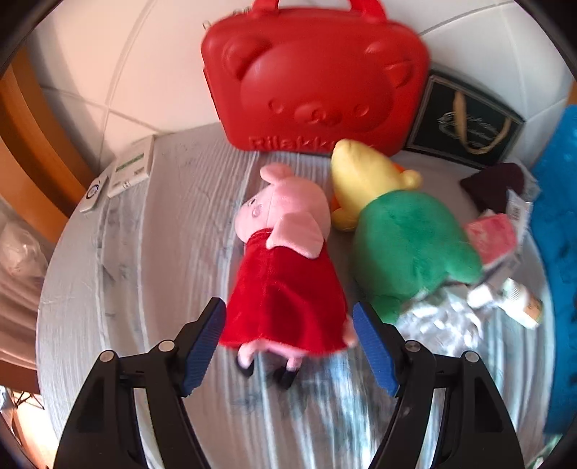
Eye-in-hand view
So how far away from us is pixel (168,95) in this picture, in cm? 28.7 cm
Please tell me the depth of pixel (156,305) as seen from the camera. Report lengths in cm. 21.7 cm
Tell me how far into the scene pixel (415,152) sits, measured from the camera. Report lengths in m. 0.306 m
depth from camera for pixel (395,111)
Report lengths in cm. 19.4 cm
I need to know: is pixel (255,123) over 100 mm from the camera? yes
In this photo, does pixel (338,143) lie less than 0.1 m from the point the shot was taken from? no
